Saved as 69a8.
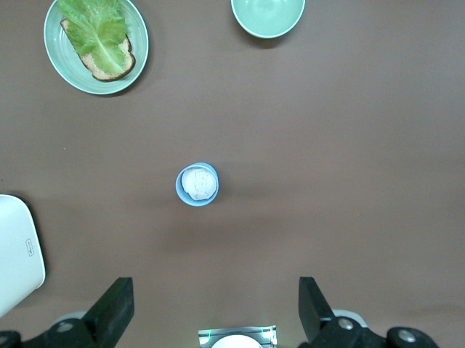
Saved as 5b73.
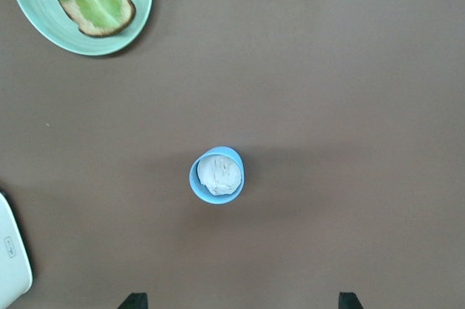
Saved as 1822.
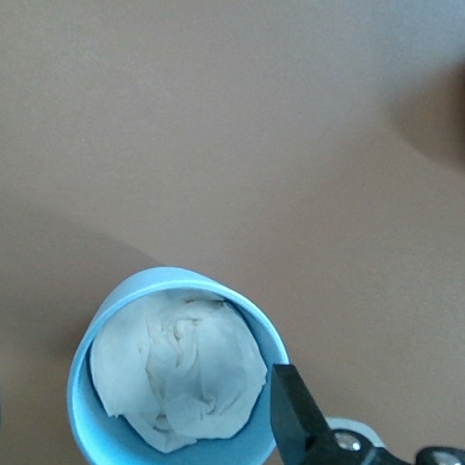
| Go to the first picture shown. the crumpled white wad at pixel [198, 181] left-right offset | left by 6.2 cm |
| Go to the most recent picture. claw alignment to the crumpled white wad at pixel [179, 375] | right by 1.6 cm, down by 1.1 cm |
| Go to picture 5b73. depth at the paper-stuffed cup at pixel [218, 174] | 51.2 cm |
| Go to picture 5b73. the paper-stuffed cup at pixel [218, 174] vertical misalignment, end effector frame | up by 3.5 cm |
